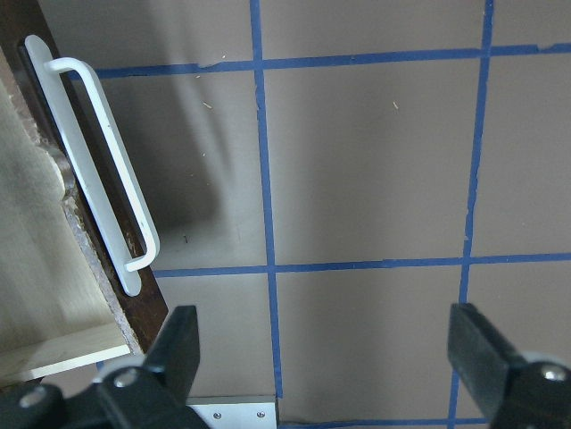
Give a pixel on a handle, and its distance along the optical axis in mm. column 98, row 170, 319 millimetres
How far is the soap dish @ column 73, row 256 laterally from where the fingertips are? The camera can't see the soap dish from here.
